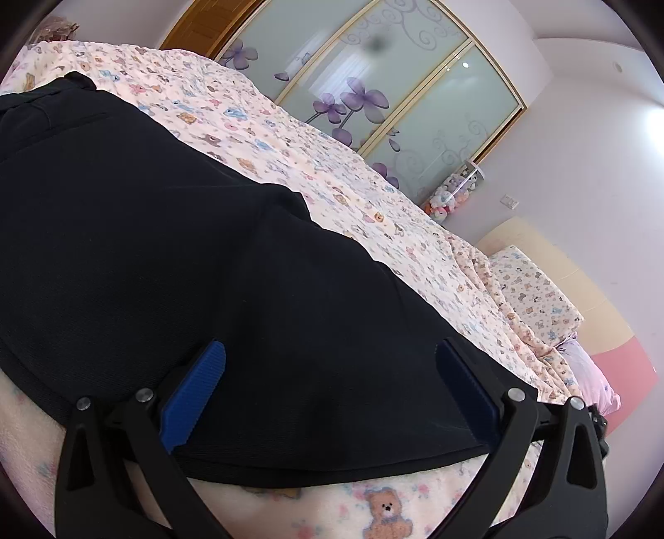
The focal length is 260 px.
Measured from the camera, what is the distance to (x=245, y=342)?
0.392ft

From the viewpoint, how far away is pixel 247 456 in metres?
0.09

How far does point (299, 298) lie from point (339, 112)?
2127 mm

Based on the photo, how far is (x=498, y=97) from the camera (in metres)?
1.65

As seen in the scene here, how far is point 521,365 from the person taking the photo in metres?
0.56

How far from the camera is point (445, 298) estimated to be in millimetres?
484

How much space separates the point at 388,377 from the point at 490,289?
110.4 cm

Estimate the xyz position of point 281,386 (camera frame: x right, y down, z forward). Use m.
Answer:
(-0.025, 0.058, 0.117)

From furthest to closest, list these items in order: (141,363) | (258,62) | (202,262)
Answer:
(258,62)
(202,262)
(141,363)

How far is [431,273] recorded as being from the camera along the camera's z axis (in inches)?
20.77

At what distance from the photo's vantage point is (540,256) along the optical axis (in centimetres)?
112.8

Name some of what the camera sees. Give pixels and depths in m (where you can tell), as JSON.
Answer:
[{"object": "pillow", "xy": [535, 290], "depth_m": 0.948}, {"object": "pale teddy-bear print blanket", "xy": [332, 165]}]

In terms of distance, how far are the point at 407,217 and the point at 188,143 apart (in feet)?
3.10

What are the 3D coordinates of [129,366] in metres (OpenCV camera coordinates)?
(-0.078, 0.037, 0.070)

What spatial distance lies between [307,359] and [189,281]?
0.08m

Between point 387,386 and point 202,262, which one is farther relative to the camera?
point 387,386

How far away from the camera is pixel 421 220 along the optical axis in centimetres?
113.9

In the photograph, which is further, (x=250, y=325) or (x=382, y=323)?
(x=382, y=323)
